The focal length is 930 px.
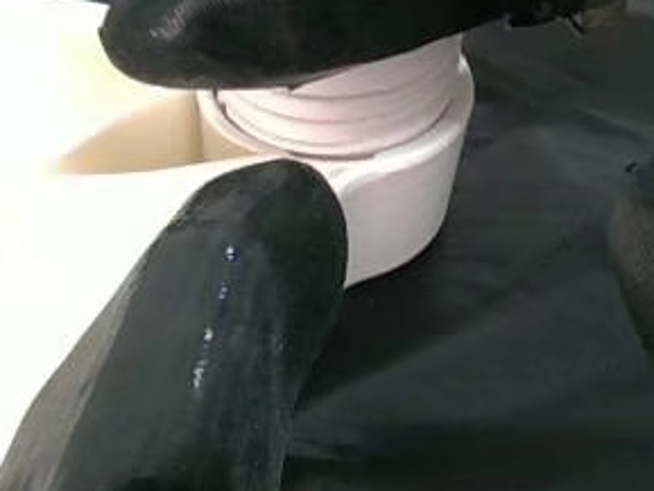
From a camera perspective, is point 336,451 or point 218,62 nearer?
point 218,62

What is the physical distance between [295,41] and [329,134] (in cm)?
4.0

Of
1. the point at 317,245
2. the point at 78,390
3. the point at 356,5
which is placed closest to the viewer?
the point at 78,390

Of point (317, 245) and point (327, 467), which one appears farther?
point (327, 467)

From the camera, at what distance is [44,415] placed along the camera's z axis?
0.215 feet

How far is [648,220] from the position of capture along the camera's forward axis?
0.279 feet

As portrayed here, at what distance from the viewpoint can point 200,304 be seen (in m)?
0.068

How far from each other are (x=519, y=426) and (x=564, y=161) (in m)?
0.080

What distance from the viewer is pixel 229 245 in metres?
0.074

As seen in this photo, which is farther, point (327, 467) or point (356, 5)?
point (327, 467)

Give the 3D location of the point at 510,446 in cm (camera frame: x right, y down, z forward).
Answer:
(3.7, 4.0, 18.6)

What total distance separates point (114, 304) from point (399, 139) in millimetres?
111

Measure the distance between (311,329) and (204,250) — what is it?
0.021m

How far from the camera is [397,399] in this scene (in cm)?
19.5

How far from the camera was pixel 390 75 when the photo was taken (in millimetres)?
159

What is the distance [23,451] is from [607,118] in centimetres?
21.5

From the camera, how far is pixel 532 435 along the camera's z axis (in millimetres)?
187

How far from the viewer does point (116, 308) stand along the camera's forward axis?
0.070 m

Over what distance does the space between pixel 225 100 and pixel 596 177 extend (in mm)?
107

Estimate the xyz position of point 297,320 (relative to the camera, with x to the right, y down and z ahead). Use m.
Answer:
(-0.003, 0.007, 0.084)

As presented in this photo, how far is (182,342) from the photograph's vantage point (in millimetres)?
65

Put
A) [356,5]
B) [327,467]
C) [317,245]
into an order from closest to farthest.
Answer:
[317,245]
[356,5]
[327,467]

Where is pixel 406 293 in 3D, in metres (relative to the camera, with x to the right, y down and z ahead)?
(0.018, 0.011, 0.213)
